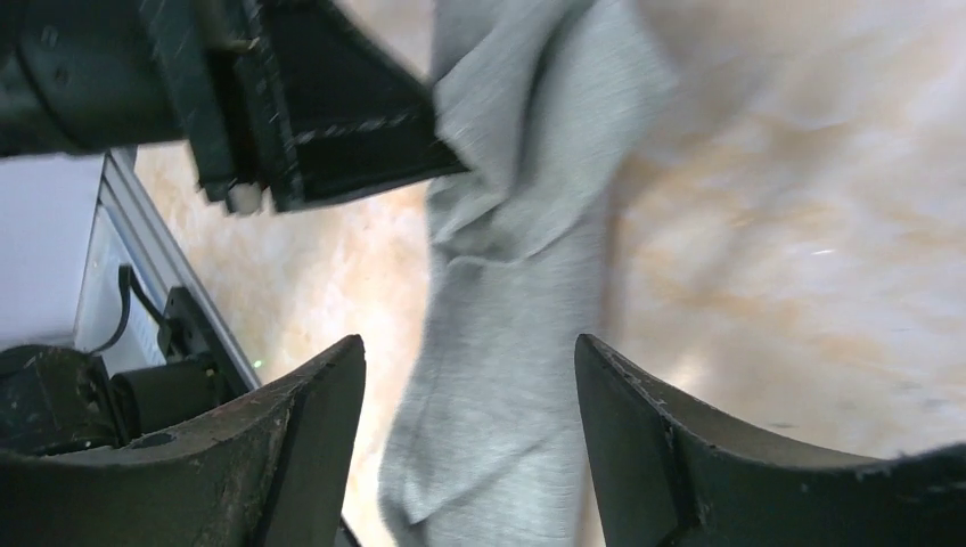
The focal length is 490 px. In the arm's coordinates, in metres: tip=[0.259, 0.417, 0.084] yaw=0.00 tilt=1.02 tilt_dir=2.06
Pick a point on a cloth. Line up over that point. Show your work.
Cloth: at (551, 74)
Spot straight below the gripper: (557, 327)
Offset right in the picture ≈ 0.011 m
Offset up in the picture ≈ 0.089 m
Picture right, in the arm's axes = (cos(yaw), sin(yaw)) = (cos(0.00), sin(0.00)) = (1.000, 0.000)
Picture up, in the arm's axes = (-sin(yaw), cos(yaw)) = (0.000, 1.000)
Move = offset right * picture right + offset up * picture up = 0.011 * (1.000, 0.000) + 0.089 * (0.000, 1.000) = (0.011, 0.089) m
Target = tip + move = (0.259, 0.417) + (0.011, 0.089) = (0.270, 0.506) m
Length of the move = sqrt(0.011^2 + 0.089^2) = 0.090 m
Already lined up (within 0.02 m)? 0.090 >= 0.02, so no
